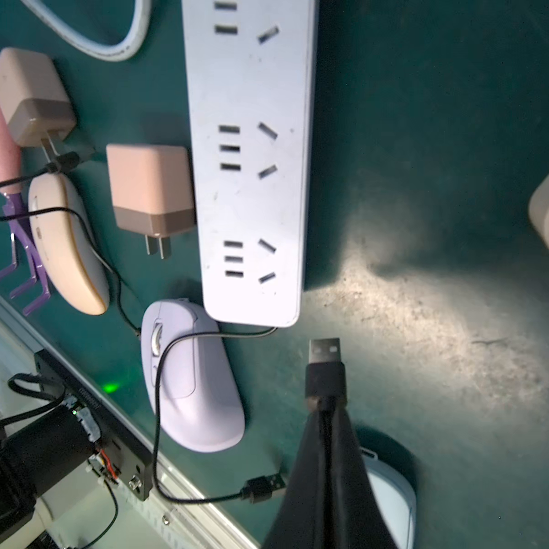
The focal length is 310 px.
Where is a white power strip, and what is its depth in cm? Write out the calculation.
Position in the image: (251, 166)
Endpoints: (193, 163), (309, 163)
Span in the image = 309 - 193 = 116 px
Physical span ≈ 4.6 cm
Depth = focal length · physical span / span in the image = 310 · 4.6 / 116 = 12.3 cm
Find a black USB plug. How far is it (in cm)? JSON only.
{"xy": [325, 361], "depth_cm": 10.1}
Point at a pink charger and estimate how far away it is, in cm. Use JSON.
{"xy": [150, 191], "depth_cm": 15.7}
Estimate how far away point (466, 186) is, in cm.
11.5
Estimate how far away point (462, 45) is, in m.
0.10
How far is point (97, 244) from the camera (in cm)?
24.8
